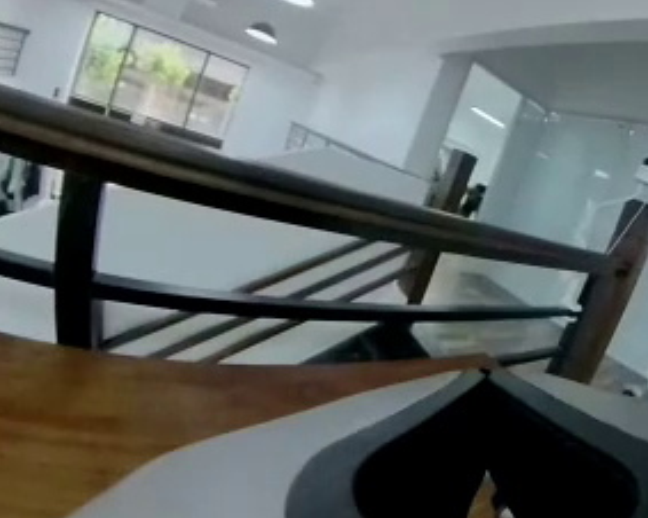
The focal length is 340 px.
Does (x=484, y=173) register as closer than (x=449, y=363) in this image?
No

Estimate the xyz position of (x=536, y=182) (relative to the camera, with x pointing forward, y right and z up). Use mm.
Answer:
(3580, 2528, 905)

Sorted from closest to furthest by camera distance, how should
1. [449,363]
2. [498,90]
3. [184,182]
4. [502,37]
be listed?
[184,182] < [449,363] < [502,37] < [498,90]

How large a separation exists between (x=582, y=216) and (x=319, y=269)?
283.0 centimetres

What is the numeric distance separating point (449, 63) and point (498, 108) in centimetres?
126.6

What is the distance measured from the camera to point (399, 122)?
136.54 inches

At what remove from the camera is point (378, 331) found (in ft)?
8.328

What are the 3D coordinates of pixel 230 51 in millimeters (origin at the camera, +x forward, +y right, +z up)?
(6386, -2075, 3809)

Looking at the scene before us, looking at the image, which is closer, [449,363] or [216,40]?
[449,363]

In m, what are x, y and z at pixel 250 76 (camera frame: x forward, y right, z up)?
(6.483, -1.602, 3.353)

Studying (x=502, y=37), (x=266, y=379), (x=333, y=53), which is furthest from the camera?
(x=333, y=53)

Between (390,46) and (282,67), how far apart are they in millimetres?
3536

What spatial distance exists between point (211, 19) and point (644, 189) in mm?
7230

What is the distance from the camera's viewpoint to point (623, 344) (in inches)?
96.78

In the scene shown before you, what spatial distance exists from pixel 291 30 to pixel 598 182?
19.187ft

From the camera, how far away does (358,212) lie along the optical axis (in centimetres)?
62.2

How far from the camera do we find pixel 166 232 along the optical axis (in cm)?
208.2

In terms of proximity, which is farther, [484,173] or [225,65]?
[225,65]

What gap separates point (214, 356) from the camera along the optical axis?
93.96 inches

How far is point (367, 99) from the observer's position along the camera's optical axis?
169.18 inches

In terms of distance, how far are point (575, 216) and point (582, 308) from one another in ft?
8.784

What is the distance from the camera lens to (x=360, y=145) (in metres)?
4.260

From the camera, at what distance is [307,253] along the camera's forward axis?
2.327 m
